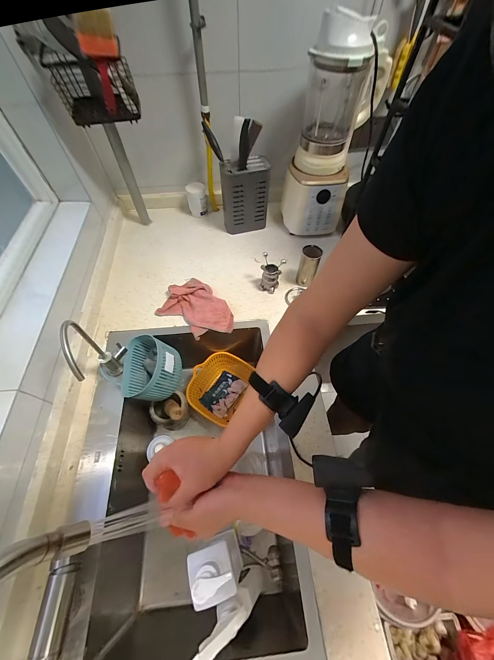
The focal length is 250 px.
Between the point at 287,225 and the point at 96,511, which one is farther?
the point at 287,225

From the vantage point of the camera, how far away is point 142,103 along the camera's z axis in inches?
26.20

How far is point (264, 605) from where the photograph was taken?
538 millimetres

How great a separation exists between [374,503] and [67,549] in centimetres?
33.5

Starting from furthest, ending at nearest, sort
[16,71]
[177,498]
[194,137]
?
[194,137]
[16,71]
[177,498]

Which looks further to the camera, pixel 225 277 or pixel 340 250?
pixel 225 277

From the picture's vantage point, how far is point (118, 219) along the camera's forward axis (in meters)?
0.874

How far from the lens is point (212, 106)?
2.307ft

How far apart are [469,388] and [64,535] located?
53.5 centimetres

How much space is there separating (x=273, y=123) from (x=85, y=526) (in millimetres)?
939

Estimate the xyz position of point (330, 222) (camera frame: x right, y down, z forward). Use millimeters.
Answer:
(279, -360, 841)

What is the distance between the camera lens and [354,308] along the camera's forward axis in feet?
1.090

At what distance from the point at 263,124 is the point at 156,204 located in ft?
1.563

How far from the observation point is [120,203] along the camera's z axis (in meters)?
0.912

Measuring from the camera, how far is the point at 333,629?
0.408 meters

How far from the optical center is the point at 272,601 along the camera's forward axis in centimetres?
54.4

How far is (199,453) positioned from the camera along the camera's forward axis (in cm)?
37.6

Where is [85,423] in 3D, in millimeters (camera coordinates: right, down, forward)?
(-369, 211, 575)

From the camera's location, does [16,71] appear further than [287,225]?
No

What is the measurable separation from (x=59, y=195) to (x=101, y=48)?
37.3 centimetres

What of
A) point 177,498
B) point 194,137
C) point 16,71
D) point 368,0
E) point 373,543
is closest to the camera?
point 373,543

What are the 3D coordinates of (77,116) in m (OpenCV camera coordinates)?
(-0.391, -0.492, 0.574)
